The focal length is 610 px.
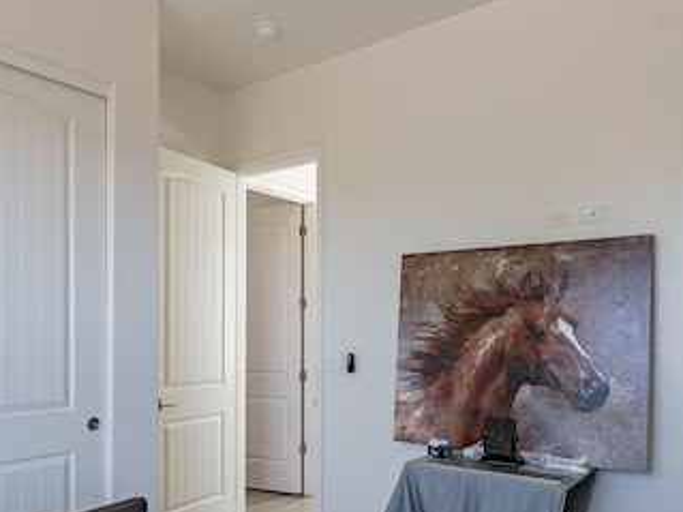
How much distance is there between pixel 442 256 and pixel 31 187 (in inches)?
74.9

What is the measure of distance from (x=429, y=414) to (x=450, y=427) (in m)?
0.14

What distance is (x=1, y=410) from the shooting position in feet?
8.08

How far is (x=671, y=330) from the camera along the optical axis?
2.48 meters

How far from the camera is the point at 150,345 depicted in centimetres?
300

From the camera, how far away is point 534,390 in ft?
8.99

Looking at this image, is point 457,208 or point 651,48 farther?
point 457,208

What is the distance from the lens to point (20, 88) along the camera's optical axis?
2.66m

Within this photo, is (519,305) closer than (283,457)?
Yes

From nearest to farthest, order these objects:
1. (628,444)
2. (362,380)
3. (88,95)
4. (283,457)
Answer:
(628,444) → (88,95) → (362,380) → (283,457)

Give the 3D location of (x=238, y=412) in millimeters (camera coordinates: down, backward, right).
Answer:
(1061, -4028, -684)

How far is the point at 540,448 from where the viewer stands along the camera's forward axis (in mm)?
2667

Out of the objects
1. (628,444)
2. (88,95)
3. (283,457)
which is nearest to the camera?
(628,444)

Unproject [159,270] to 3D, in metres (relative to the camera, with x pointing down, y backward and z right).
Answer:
(0.10, -3.37, -0.98)

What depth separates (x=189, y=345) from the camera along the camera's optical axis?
375 centimetres

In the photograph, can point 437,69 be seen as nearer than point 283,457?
Yes

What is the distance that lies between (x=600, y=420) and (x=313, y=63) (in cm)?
263

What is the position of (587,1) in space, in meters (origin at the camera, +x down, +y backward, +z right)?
(-1.14, -2.89, 1.13)

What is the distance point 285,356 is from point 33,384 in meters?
2.69

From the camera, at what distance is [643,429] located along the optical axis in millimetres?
2425

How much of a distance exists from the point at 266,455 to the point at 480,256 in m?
3.02

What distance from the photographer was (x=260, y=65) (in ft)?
12.9

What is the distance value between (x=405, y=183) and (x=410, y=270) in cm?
50
